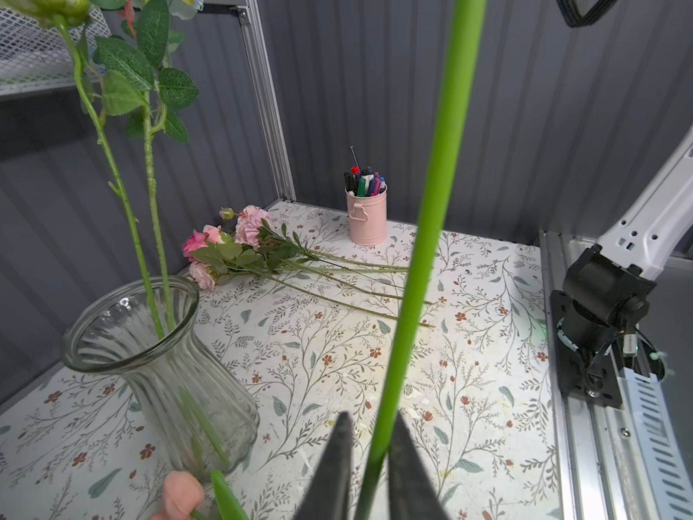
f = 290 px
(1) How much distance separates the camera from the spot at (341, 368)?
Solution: 44.3cm
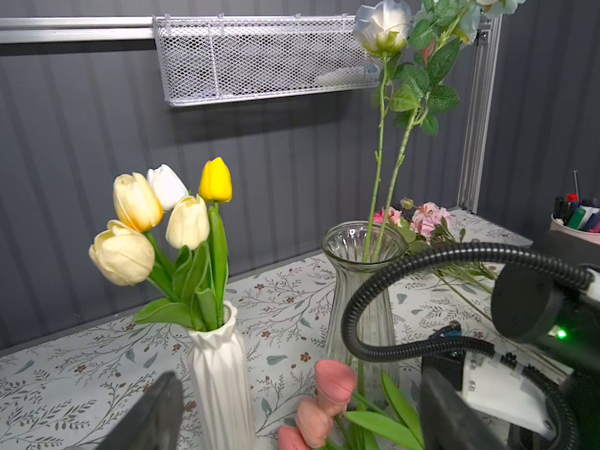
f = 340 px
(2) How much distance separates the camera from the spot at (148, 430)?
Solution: 7.8cm
